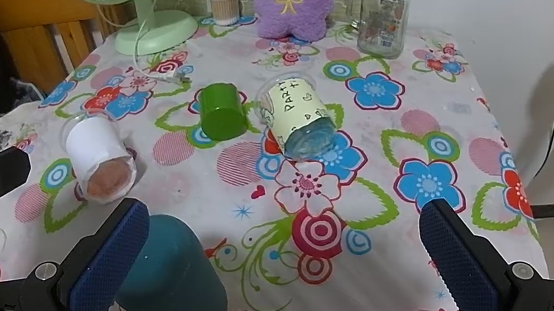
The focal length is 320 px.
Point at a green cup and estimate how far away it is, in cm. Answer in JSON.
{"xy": [221, 111], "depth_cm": 34.6}
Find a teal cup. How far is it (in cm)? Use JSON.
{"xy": [174, 285], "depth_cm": 14.1}
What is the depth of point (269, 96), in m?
0.338
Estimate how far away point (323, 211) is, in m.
0.291
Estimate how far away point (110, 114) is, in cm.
41.4
